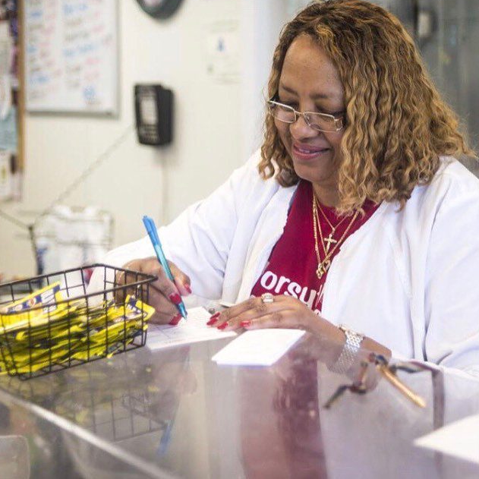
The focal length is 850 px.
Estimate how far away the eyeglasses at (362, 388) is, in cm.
100.8
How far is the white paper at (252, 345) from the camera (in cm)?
117.1
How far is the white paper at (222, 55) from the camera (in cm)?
335.9
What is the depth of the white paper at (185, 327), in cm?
130.4
